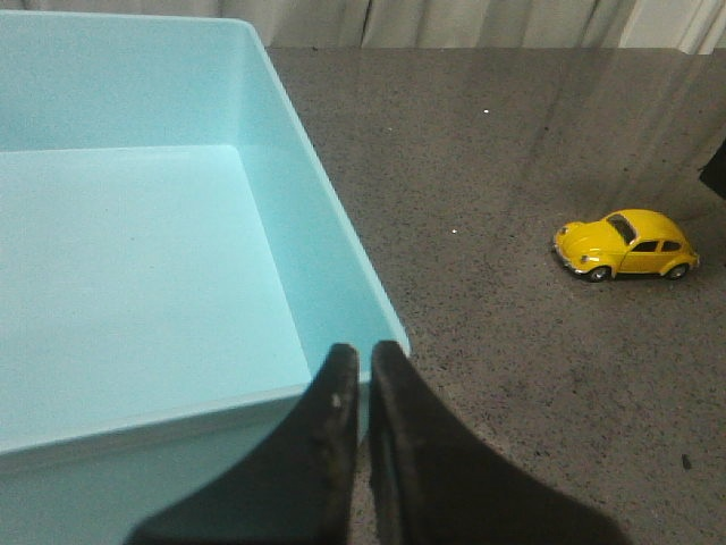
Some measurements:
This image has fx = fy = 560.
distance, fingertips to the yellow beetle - 355 mm
